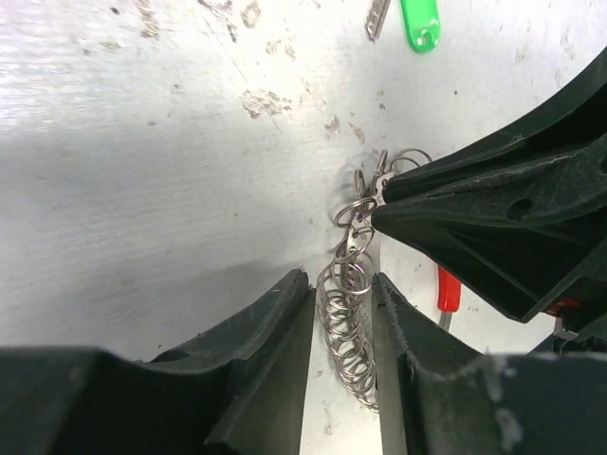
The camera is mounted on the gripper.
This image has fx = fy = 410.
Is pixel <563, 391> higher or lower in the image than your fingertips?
lower
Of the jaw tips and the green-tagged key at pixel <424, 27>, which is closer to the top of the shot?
the green-tagged key at pixel <424, 27>
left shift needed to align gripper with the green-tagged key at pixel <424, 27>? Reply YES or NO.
NO
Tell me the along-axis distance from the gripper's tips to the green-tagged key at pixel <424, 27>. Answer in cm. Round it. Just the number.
14
